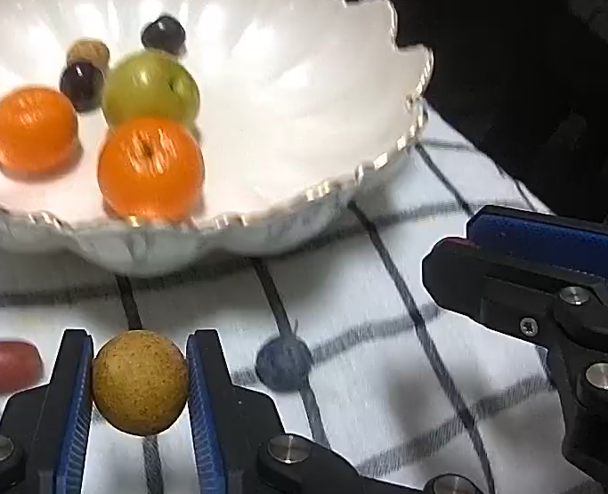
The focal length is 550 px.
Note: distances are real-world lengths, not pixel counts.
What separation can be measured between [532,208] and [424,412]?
0.166 m

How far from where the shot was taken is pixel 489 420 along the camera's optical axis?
0.209m

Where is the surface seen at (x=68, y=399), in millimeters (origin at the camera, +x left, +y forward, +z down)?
(40, 86, 27)

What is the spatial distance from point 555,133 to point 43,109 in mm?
544

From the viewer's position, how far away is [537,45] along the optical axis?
1.816ft

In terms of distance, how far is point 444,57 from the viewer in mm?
690

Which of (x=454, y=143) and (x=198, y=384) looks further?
(x=454, y=143)

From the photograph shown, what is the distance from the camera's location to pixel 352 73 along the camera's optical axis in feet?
0.997

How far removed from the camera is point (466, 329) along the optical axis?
0.239 m

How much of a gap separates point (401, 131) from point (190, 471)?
0.157 metres

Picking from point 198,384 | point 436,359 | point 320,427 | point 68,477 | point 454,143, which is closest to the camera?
point 68,477

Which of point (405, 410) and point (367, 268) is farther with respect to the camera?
point (367, 268)

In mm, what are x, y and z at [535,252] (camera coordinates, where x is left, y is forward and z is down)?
(-69, 152, 3)

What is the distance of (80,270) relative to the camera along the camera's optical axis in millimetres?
217

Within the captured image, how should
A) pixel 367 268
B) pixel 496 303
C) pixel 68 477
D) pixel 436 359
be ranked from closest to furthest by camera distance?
pixel 68 477 < pixel 496 303 < pixel 436 359 < pixel 367 268

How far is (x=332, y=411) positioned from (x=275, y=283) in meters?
0.063

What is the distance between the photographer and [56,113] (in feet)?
0.743

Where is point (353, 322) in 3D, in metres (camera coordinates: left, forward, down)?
(-0.022, 0.231, 0.032)

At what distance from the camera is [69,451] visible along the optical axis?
0.244 feet

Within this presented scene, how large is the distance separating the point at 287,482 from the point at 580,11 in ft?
1.883

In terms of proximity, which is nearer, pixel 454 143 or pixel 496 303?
pixel 496 303

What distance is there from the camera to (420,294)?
24.7 centimetres

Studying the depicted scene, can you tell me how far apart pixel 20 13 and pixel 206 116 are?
0.474 feet
